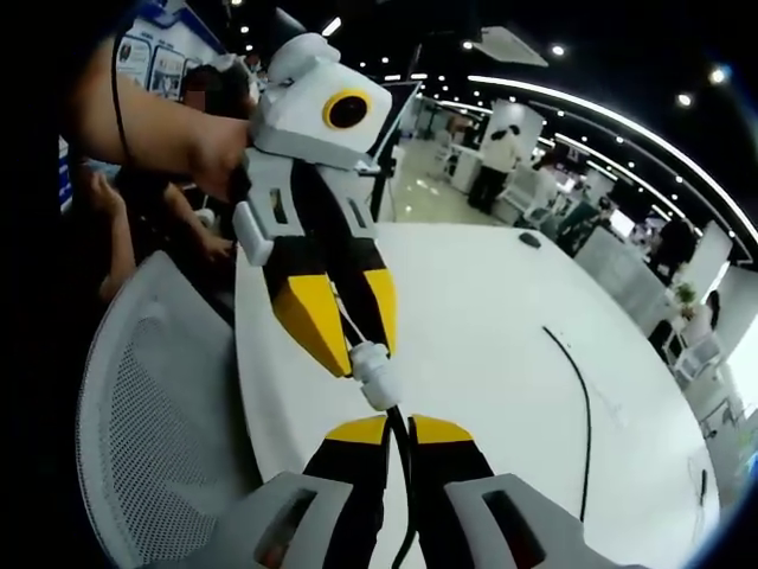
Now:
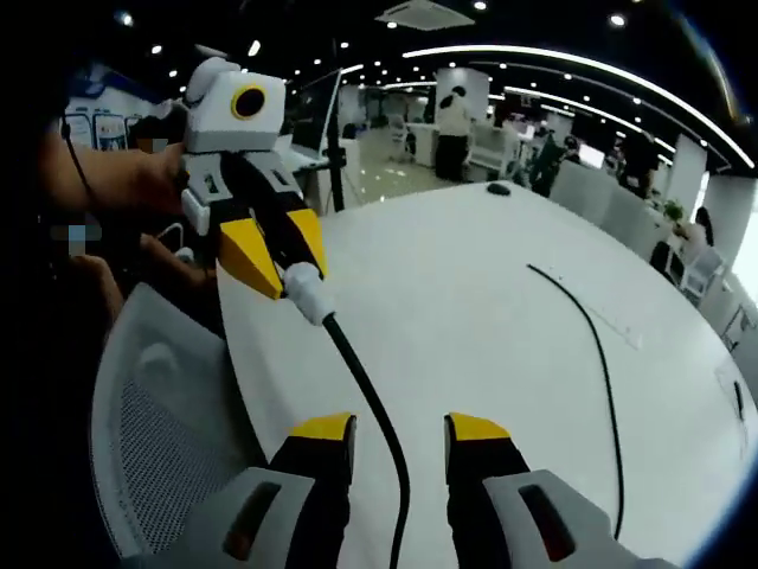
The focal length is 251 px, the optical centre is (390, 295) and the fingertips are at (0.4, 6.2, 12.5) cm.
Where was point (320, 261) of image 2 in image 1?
[390, 338]
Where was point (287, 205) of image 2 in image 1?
[364, 261]
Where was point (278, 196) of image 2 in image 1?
[355, 243]
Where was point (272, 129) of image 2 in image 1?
[360, 149]
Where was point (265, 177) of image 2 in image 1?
[342, 209]
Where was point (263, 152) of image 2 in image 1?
[342, 171]
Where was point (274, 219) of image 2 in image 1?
[347, 277]
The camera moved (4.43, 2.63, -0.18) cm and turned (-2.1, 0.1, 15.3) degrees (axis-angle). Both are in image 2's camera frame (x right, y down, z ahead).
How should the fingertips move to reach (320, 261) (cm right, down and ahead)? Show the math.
In image 1: (390, 338)
Lens distortion: small
Without the rotation = (390, 338) rotated by (2.1, -0.1, -15.3) degrees = (400, 327)
Parallax in x = 400 − 320 = 80 px
Pixels from centre = 400 − 390 = 10 px
Depth = (focal length × move right − pixels from centre × move ahead) ÷ parallax = (251 × 4.43 − 10 × (-0.18)) ÷ 80 = (1111.93 − (-1.8)) ÷ 80 = 1113.73 ÷ 80 = 13.9 cm
Right of the camera = (x − centre x) × depth ÷ focal length = (320 − 390) × 13.9 ÷ 251 = -3.9 cm
Down from the camera = (y − centre y) × depth ÷ focal length = (261 − 295) × 13.9 ÷ 251 = -1.9 cm
From the fingertips = (right, down, depth) − fingertips = (-3.9, -1.9, 13.9) − (0.4, 6.2, 12.5) = (-4.3, -8.1, 1.4) cm
If I closed now, would that point be between the fingertips? no
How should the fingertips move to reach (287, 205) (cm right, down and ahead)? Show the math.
In image 1: (364, 261)
Lens distortion: too large to triangulate
Estimated depth ≈ 13.9 cm
Right of the camera ≈ -6.4 cm
Down from the camera ≈ -5.5 cm
From the fingertips = (right, down, depth) − fingertips = (-6.4, -5.5, 13.9) − (0.4, 6.2, 12.5) = (-6.8, -11.7, 1.4) cm
If I closed now, would that point be between the fingertips? no
